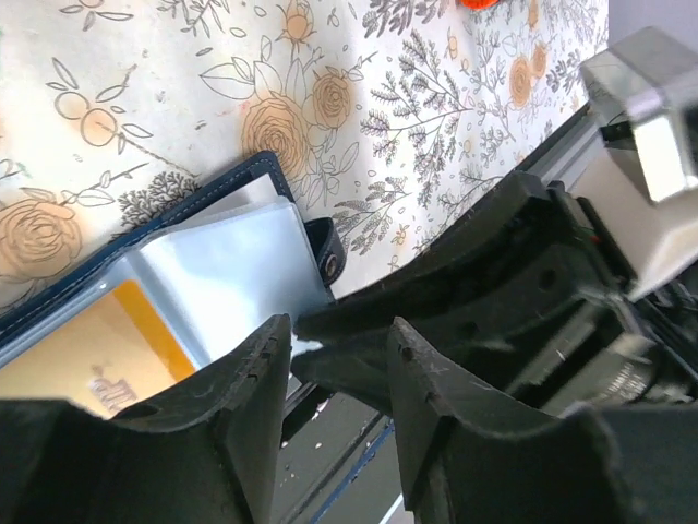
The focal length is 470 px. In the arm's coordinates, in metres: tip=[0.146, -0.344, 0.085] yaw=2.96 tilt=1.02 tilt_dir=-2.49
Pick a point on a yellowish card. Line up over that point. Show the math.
Yellowish card: at (111, 359)
Spot straight below the gripper: (236, 296)
Error right in the image: about -0.045 m
Error up in the image: about -0.015 m
Image right, in the arm's axes = (cos(yaw), sin(yaw)) = (cos(2.96), sin(2.96)) = (-0.984, 0.181)
Image up, in the arm's axes = (-sin(yaw), cos(yaw)) = (-0.181, -0.984)
Move = error right * image right + error up * image up = -0.045 * (-0.984, 0.181) + (-0.015) * (-0.181, -0.984) = (0.047, 0.007) m
New position = tip + move = (0.146, -0.344) + (0.047, 0.007) = (0.193, -0.337) m
Length of the move = sqrt(0.047^2 + 0.007^2) = 0.048 m
Lined up already (within 0.02 m)? 0.048 >= 0.02, so no
